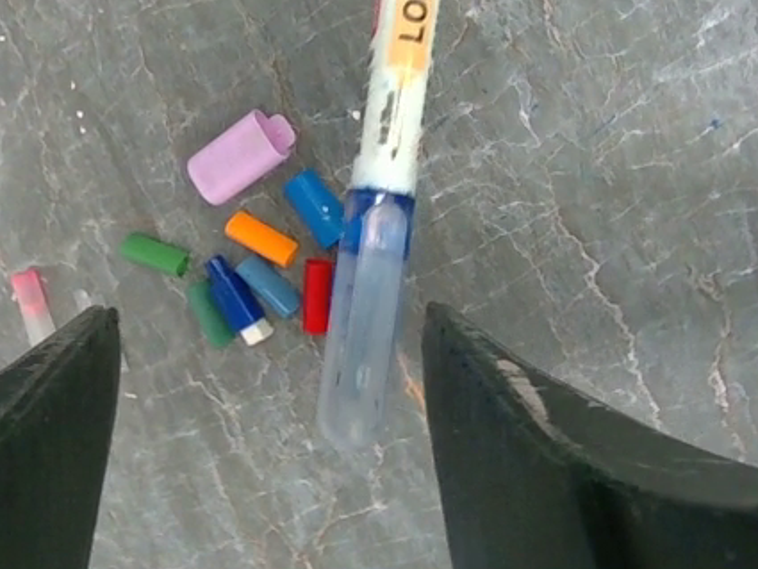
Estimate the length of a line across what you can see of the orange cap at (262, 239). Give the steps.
Actual size ≈ 3.2 cm
Edge pixels: (228, 219), (293, 257)
Apparent size = √((293 - 228)² + (257 - 219)²) = 75 px
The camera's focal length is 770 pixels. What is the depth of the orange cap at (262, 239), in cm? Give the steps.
Distance = focal length × actual size / apparent size = 770 × 3.2 / 75 = 32.9 cm
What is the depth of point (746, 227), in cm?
26.7
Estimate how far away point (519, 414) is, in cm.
9.2
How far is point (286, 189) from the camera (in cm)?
31.5
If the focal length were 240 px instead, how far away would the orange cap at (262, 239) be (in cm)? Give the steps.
Distance = focal length × actual size / apparent size = 240 × 3.2 / 75 = 10.2 cm
